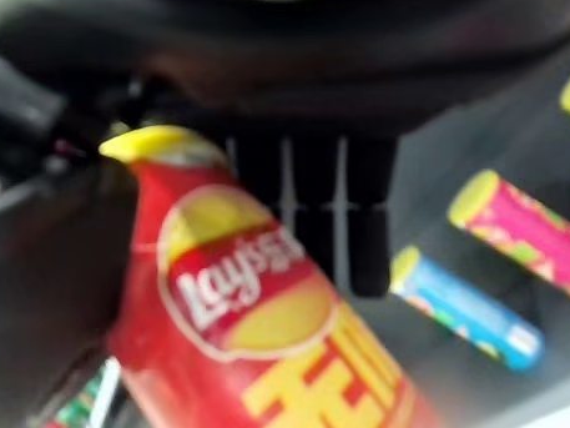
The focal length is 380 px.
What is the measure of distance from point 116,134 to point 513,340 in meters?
0.432

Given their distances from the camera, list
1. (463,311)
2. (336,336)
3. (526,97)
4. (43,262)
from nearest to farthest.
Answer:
(43,262)
(336,336)
(463,311)
(526,97)

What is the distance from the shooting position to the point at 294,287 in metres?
0.090

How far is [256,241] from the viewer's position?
9.0 centimetres

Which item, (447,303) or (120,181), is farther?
(447,303)

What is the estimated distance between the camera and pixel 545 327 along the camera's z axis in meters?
0.391

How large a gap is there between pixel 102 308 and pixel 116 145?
0.115 ft

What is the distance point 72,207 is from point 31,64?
0.023 m

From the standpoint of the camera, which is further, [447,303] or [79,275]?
[447,303]

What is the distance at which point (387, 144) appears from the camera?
11.9 cm

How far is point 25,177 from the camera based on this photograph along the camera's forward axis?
0.211 ft

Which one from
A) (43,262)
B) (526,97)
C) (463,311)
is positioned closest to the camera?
(43,262)

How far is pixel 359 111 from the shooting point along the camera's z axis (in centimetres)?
6.5

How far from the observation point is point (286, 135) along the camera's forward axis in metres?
0.130

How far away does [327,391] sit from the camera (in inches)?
3.12

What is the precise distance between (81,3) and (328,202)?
0.109m

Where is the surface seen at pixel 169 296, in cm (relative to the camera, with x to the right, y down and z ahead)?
(-2.4, 1.7, 7.9)

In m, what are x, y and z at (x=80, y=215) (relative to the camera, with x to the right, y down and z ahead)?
(-0.035, 0.000, 0.067)

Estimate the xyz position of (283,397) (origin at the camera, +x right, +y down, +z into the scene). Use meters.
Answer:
(0.000, 0.037, 0.076)

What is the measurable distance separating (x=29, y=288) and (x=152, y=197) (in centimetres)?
2.8

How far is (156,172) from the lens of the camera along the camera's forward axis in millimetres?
86

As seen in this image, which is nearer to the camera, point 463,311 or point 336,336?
point 336,336
